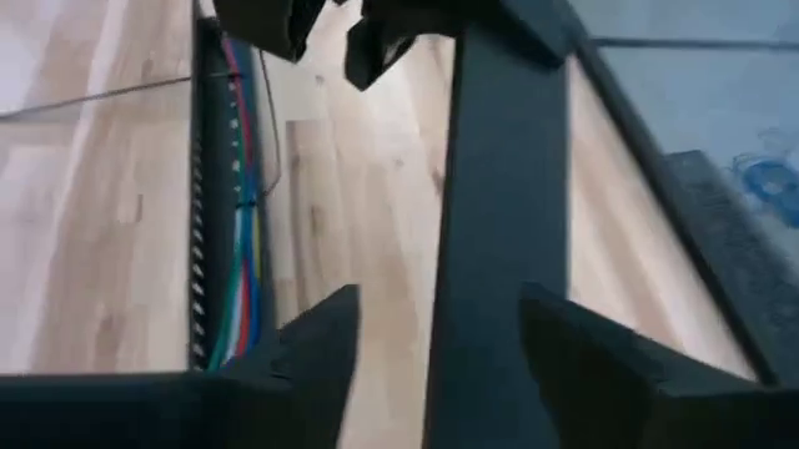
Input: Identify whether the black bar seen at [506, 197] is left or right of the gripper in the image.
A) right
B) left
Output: A) right
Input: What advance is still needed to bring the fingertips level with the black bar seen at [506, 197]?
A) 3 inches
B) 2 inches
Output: B) 2 inches
